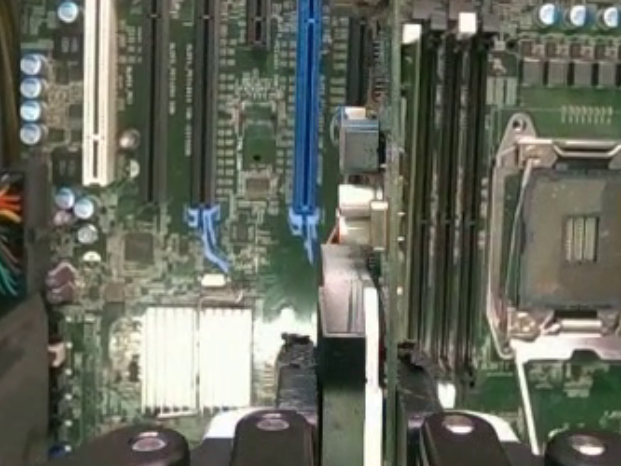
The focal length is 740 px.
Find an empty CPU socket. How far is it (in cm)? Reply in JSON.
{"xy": [582, 233], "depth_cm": 30.5}
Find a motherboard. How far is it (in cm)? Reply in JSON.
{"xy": [170, 241], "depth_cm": 30.0}
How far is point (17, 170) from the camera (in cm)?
27.3
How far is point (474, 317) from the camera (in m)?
0.305
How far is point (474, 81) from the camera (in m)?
0.298
